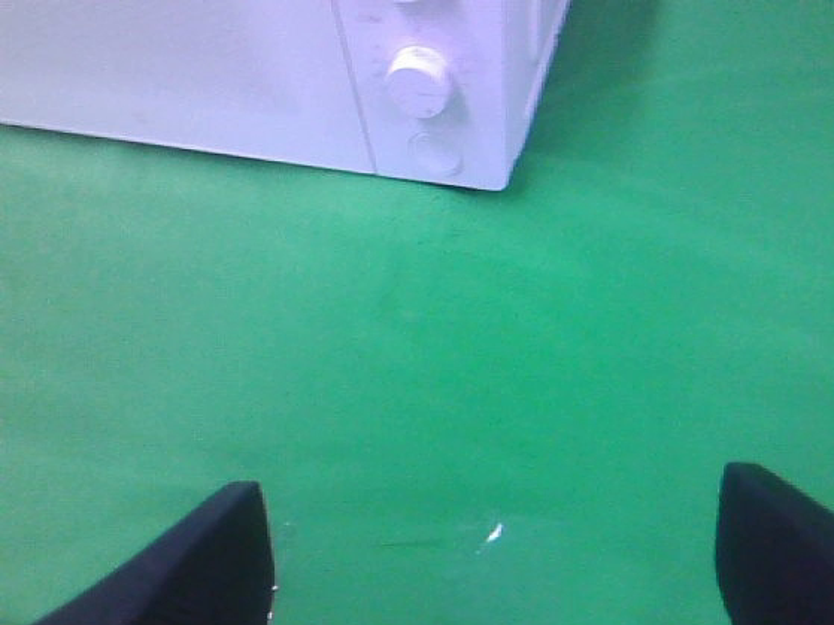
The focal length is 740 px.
Q1. With depth held fixed, what translation aligns the gripper with the round button seen at <419, 85> in inches?
A1. left by 1.2, up by 2.2

Q2. What forward distance along the tool axis separates the fingertips from the round button seen at <419, 85> in inches? Just the number.
A2. 13.5

